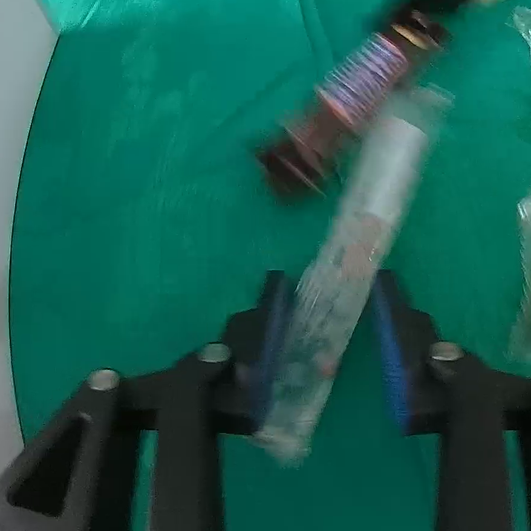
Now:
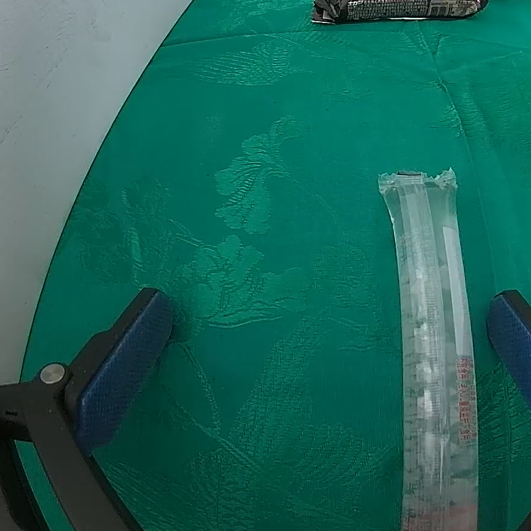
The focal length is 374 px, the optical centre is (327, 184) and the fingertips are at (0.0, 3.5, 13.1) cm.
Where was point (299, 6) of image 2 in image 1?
[154, 125]
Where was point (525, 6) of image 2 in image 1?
[476, 19]
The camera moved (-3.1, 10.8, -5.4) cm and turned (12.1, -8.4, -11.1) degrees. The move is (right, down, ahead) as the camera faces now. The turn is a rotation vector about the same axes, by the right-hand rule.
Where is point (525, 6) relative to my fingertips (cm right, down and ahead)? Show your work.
In image 1: (476, 19)
Lens distortion: too large to triangulate
Depth ~ 23.7 cm
Right of the camera ~ 15.4 cm
Down from the camera ~ -13.9 cm
From the fingertips = (right, down, depth) - fingertips = (15.4, -13.9, 23.7) - (0.0, 3.5, 13.1) = (15.4, -17.4, 10.6) cm
If I closed now, would that point be between the fingertips? no
